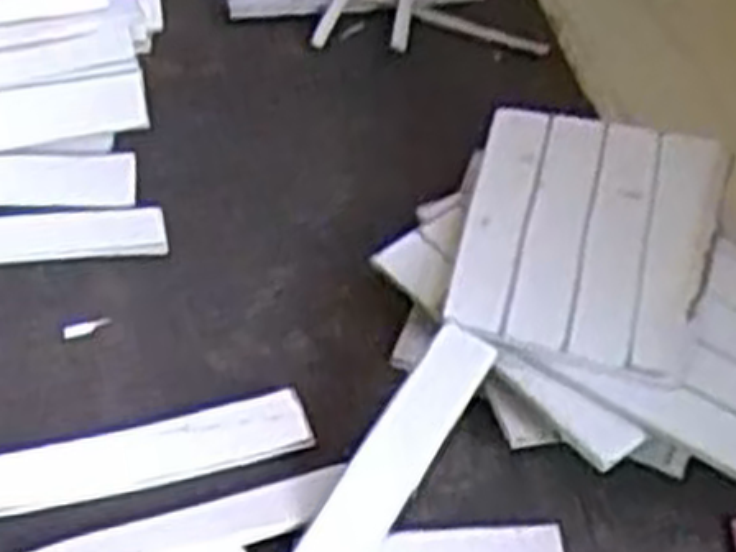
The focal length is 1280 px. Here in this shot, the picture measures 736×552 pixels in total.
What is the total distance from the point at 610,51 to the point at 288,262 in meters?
0.192

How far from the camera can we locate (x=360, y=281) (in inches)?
18.21

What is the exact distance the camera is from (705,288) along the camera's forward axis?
441mm

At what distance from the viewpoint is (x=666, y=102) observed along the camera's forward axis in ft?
1.801

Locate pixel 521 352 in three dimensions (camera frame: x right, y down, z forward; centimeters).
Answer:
(4.8, 2.4, 42.2)

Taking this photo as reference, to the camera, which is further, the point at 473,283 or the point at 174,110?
the point at 174,110

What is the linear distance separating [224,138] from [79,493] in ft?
0.557

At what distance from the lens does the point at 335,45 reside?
0.553m

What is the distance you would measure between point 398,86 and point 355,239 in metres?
0.089

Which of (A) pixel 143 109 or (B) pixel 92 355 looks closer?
(B) pixel 92 355

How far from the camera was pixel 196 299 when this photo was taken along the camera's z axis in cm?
45.6

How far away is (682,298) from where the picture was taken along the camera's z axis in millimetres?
437

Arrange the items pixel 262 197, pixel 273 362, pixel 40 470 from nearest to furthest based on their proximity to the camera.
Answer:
pixel 40 470 < pixel 273 362 < pixel 262 197

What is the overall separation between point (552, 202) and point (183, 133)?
0.150m

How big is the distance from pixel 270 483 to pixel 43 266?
12.2 centimetres

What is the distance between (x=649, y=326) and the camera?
1.412 feet

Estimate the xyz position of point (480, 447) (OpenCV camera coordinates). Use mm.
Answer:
(36, 56, 431)

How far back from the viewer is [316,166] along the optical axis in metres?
0.505

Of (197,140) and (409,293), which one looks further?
(197,140)

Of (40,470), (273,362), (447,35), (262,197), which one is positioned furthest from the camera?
(447,35)

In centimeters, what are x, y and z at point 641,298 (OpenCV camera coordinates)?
(8.8, 0.7, 43.6)

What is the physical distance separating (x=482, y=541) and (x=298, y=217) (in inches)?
5.72

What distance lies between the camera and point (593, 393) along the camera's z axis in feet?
1.371
